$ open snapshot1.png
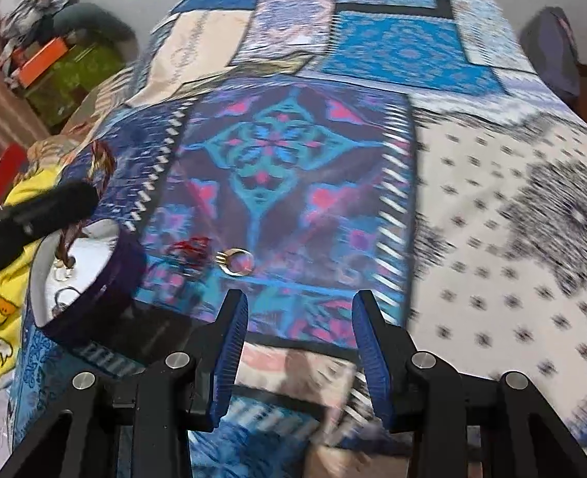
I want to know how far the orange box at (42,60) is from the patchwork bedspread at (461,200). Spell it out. One hundred seventy centimetres
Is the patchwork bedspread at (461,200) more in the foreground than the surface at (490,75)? Yes
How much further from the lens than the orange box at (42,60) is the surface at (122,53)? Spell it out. Forty-five centimetres
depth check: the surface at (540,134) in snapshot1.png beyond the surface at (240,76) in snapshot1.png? No
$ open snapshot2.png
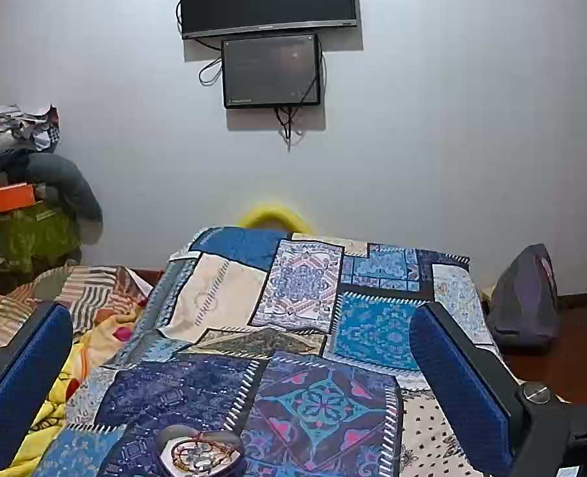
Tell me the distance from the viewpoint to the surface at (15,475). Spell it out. Forty-two centimetres
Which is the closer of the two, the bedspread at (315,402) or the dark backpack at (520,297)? The bedspread
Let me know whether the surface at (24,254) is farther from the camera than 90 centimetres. Yes
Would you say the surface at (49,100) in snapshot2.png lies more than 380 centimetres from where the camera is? No
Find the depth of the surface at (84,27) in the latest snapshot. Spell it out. One hundred fifty-seven centimetres
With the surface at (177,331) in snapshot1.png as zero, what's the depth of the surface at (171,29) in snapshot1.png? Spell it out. Thirty-four centimetres
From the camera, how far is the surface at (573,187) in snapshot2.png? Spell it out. One hundred fifty-three centimetres
